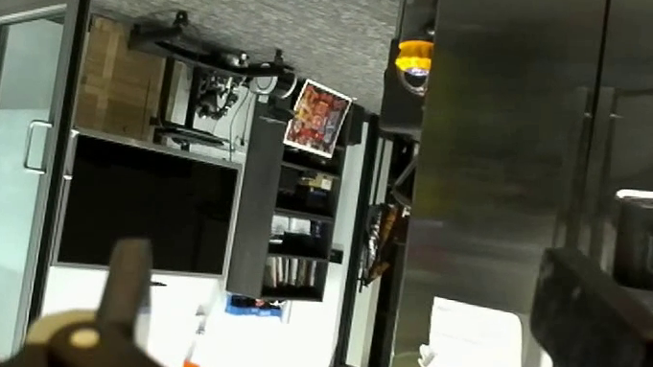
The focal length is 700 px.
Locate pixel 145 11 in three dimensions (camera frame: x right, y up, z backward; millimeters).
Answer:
(-1008, 965, -3830)

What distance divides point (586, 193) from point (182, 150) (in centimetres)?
276.6

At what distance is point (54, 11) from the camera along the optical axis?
3597 millimetres

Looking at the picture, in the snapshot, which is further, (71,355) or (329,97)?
(329,97)

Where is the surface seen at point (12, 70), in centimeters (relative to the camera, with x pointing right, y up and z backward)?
(-176.1, 64.2, -376.2)

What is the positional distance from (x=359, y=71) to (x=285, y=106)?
548 millimetres

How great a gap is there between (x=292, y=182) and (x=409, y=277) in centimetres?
270.3

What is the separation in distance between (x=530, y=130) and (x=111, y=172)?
2.426 m

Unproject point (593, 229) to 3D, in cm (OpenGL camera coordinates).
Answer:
(66.7, -11.8, -191.7)

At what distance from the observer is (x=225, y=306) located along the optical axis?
14.483ft

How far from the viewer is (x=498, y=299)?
1963 mm

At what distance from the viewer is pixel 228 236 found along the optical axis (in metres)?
4.359

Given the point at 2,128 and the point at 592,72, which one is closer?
the point at 592,72

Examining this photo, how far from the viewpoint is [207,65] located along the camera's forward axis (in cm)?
423.1

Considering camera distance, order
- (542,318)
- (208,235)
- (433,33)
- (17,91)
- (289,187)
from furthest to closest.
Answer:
1. (289,187)
2. (208,235)
3. (17,91)
4. (433,33)
5. (542,318)

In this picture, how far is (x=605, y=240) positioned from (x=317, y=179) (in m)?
3.092

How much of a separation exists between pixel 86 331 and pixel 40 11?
13.008ft

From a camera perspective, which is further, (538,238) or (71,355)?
(538,238)

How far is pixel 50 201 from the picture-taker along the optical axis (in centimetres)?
328.4

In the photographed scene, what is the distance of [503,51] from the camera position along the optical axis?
6.959ft

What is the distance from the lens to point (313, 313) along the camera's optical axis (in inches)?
195.26

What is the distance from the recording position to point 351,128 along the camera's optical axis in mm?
5068

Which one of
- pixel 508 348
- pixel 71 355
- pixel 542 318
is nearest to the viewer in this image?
pixel 71 355
